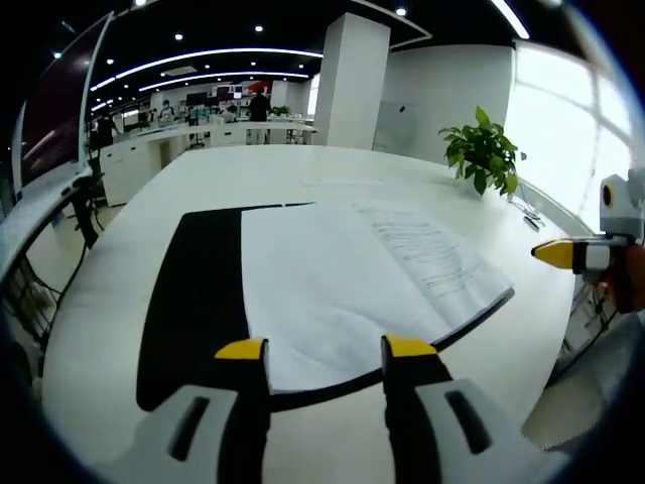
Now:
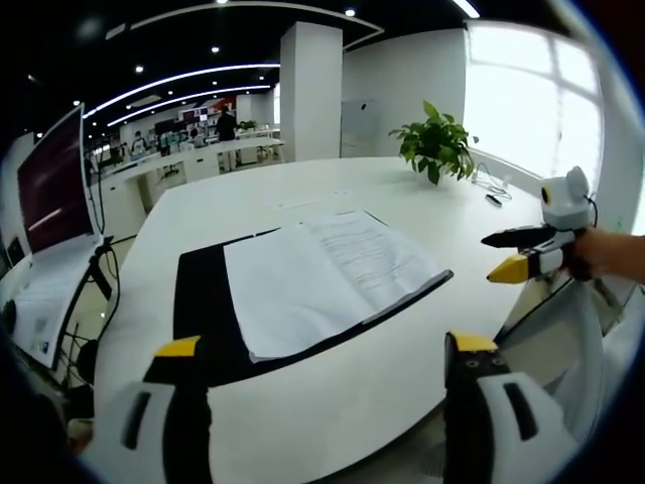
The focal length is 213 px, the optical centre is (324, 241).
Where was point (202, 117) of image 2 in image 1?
[235, 95]
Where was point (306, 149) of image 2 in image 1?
[339, 142]
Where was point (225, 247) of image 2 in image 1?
[243, 213]
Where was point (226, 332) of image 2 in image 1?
[224, 332]
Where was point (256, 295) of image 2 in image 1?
[280, 283]
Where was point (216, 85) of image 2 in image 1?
[254, 66]
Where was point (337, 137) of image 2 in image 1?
[371, 135]
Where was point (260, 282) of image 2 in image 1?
[287, 265]
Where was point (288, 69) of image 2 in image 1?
[331, 59]
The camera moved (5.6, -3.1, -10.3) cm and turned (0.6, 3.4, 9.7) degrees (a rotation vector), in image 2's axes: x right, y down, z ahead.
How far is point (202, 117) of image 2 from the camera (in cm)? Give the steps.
In image 1: (235, 95)
Lens distortion: too large to triangulate
Depth by eye: about 362.3 cm
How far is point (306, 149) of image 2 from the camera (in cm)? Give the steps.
In image 1: (339, 142)
Lens distortion: too large to triangulate
Depth by eye: about 275.8 cm
